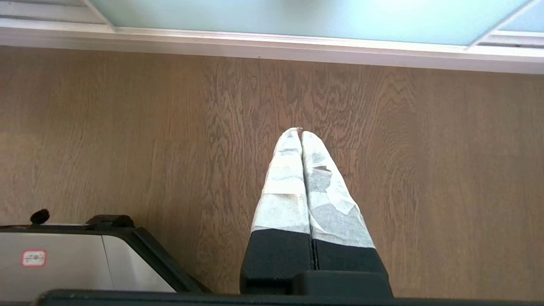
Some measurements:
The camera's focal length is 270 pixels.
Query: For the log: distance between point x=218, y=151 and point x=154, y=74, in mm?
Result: Roughly 256 mm
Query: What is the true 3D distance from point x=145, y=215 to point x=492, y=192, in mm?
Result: Roughly 858 mm
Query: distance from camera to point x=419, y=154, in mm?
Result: Roughly 680 mm
